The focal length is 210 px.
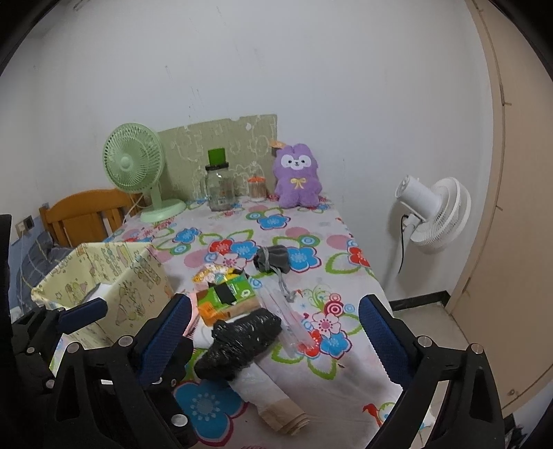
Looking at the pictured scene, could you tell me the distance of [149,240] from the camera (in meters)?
0.494

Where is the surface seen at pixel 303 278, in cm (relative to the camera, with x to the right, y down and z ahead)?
(4.7, 6.7, 33.8)

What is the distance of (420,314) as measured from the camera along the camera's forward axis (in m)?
1.023

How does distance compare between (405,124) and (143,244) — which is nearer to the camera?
(143,244)

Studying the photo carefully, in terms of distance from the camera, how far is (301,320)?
0.860 ft

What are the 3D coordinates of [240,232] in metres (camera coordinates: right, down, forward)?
(-0.081, -0.010, 0.495)

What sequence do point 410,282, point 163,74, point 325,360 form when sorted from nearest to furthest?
1. point 325,360
2. point 163,74
3. point 410,282

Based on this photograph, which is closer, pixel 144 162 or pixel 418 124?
pixel 144 162

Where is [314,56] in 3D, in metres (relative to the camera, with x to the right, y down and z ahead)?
(0.133, -0.603, 0.514)

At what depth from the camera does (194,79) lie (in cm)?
55.1

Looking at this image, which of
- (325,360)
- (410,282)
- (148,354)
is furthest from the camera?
(410,282)

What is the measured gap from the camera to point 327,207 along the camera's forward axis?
60.8cm

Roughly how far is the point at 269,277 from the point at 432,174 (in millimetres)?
821

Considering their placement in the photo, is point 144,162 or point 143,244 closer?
point 143,244

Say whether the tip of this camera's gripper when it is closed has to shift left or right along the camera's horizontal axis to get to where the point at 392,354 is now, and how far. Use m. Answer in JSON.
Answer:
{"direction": "right", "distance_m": 0.047}

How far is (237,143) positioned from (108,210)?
65.7cm

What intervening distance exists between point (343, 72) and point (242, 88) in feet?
1.146

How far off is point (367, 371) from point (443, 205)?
1.986 ft

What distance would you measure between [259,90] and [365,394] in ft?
2.568

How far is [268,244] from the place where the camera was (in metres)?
0.439

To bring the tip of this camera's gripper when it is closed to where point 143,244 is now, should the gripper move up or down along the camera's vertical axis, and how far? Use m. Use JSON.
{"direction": "up", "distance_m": 0.026}

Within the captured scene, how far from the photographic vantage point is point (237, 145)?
0.672m

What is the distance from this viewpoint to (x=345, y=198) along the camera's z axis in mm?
754

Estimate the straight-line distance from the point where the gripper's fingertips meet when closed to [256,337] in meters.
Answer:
0.094

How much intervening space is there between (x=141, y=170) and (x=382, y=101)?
816 mm

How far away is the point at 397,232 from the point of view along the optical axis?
81.5cm

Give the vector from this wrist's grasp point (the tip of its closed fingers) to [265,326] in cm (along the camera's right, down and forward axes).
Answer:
(-1.0, 5.6, 7.7)
